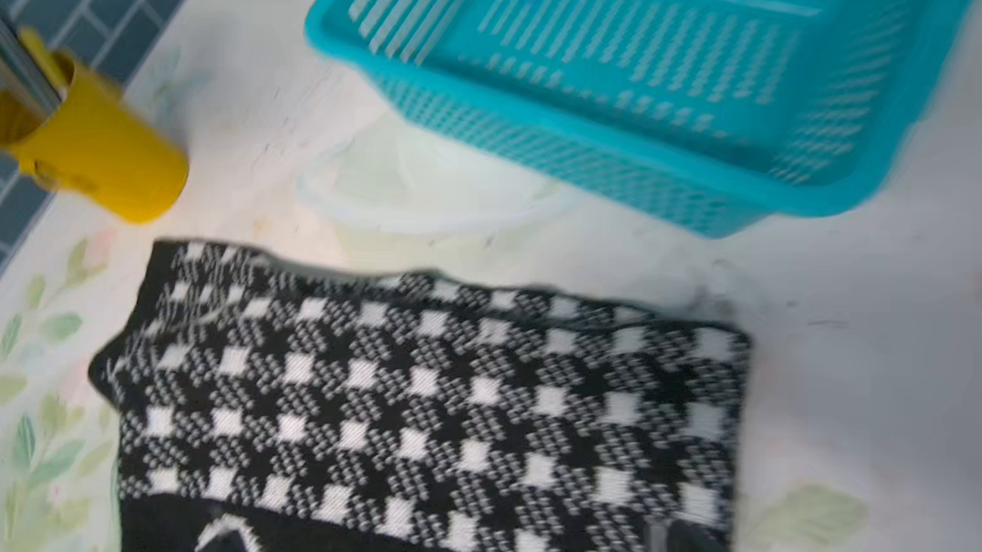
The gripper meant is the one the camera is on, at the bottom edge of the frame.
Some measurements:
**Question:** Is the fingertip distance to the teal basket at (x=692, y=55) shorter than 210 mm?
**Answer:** no

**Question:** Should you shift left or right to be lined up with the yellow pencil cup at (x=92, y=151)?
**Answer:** left

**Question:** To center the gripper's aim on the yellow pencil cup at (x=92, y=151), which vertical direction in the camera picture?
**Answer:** up

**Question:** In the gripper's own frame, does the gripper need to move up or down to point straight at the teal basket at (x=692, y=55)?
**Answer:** up

